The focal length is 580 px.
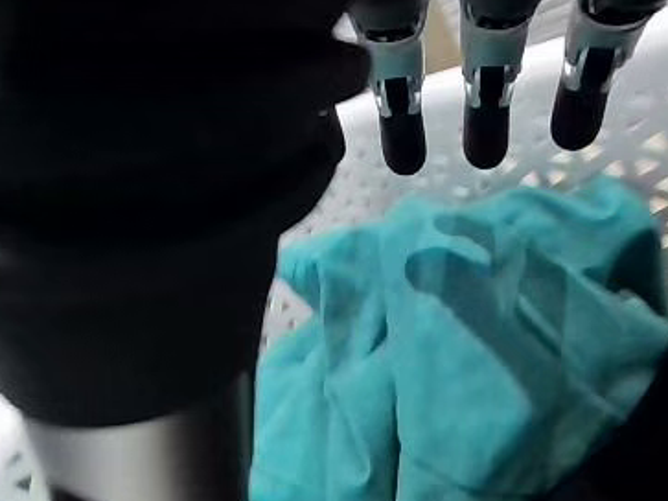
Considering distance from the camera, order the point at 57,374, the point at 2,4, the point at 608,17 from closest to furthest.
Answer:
the point at 2,4, the point at 57,374, the point at 608,17

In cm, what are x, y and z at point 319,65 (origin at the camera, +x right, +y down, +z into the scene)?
(-0.1, -2.0, 6.3)

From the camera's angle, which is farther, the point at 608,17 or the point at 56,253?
the point at 608,17

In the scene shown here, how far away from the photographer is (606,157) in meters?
0.251

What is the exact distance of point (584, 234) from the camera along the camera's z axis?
22.1 centimetres

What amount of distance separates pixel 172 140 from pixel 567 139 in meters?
0.135

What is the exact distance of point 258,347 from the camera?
8.4cm

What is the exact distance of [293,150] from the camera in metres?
0.066

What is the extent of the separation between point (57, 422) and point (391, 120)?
121 millimetres

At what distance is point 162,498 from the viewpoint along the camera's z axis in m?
0.084

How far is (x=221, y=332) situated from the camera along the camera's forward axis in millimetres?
75

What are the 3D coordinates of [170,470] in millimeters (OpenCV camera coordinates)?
(-22, 30, 82)

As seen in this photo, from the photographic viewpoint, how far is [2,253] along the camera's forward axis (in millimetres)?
58

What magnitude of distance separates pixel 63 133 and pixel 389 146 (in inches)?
5.09

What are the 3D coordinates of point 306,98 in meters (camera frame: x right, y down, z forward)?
(-0.003, -0.017, 0.064)

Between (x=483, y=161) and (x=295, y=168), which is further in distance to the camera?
(x=483, y=161)

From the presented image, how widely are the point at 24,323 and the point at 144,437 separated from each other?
2.3 centimetres

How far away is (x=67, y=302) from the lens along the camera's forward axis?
6.3 centimetres

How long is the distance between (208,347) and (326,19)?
41 mm

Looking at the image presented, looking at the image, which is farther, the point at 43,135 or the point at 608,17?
the point at 608,17

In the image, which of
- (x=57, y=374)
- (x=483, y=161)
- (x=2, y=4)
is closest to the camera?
(x=2, y=4)

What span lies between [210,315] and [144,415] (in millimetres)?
17

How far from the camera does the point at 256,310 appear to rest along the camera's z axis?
77mm
